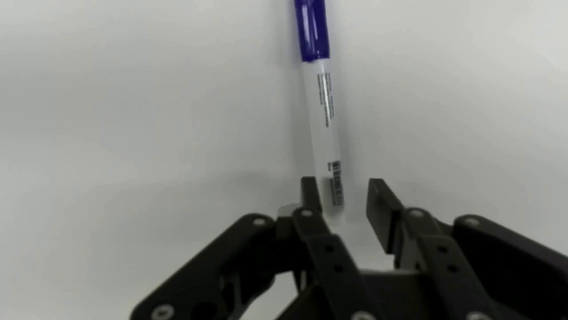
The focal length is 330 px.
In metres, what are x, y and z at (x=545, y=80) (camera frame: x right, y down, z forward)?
(0.154, -0.048, 0.194)

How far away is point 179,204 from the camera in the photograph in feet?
0.662

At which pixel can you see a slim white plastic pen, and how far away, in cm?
(322,111), 18.0 cm

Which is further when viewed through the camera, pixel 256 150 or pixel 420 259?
pixel 256 150

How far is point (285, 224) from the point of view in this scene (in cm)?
12.9

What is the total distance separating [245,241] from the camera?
4.26 inches

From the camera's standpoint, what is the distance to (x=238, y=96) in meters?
0.187

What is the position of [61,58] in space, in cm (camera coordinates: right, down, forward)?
(-12.2, -5.6, 17.8)

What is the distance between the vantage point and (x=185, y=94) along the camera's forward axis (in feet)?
0.609

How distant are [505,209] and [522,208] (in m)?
0.011

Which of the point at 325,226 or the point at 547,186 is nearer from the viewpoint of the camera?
the point at 325,226

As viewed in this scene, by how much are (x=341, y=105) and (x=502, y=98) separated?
9.8 cm

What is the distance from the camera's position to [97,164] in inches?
7.59

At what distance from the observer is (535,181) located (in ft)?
0.690

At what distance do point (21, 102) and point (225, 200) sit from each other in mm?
126

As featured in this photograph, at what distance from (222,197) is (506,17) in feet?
0.640

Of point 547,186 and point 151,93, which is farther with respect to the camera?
point 547,186

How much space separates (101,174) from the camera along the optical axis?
0.638 feet
